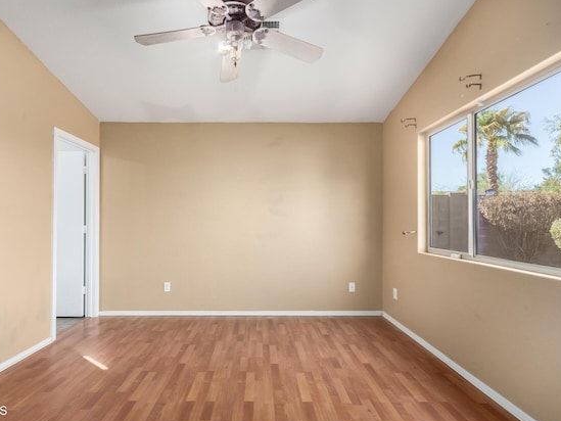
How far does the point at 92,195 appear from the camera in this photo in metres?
4.26

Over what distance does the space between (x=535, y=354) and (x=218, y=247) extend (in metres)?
3.22

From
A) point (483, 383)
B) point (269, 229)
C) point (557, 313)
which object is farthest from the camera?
point (269, 229)

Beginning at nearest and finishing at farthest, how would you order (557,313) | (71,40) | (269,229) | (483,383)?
(557,313)
(483,383)
(71,40)
(269,229)

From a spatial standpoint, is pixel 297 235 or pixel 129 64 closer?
pixel 129 64

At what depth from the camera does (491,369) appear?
2.43 meters

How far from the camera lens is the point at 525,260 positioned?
2.29m

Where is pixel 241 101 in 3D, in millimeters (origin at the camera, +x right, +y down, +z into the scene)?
(-434, -1206, 4027)

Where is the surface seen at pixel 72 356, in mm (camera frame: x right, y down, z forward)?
(-1778, 1241, 3012)

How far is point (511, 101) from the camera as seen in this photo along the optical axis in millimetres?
2455

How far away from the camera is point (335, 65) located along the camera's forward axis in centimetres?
343

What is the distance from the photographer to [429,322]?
10.8ft

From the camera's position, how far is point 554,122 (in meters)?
2.10

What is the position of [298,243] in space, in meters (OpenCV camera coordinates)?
(0.22, 0.41, 4.49)

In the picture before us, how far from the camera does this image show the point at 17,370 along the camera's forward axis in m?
2.69

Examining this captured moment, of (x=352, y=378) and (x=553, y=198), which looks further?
(x=352, y=378)

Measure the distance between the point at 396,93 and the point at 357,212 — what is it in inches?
56.2

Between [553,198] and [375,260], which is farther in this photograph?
[375,260]

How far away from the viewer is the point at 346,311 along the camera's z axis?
4.50 meters

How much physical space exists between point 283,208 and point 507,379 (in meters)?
2.79

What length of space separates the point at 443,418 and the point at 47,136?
384 centimetres

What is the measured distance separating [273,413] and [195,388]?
0.61 meters

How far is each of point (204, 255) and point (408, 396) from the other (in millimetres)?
2754
